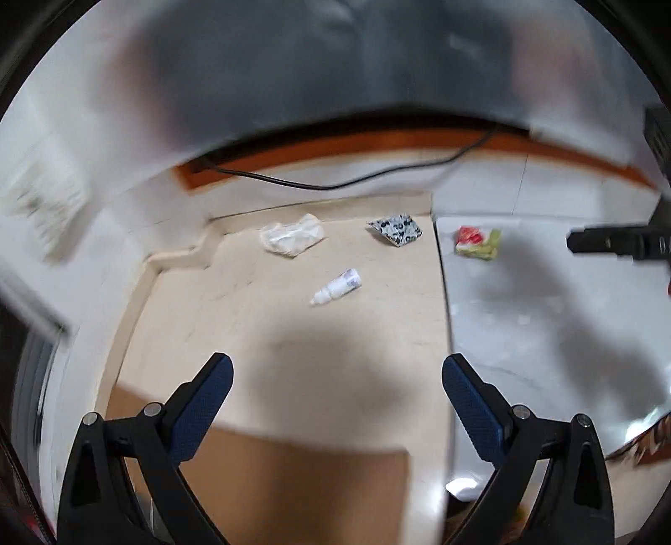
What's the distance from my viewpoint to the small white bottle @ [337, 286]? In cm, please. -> 33.2 centimetres
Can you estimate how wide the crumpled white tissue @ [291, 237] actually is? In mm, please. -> 49 millimetres
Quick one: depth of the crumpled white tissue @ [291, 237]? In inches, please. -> 15.0 inches
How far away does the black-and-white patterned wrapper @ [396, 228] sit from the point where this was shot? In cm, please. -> 35.0 centimetres
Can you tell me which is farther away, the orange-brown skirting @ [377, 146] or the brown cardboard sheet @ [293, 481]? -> The orange-brown skirting
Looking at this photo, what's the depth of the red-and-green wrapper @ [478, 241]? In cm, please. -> 31.0 centimetres
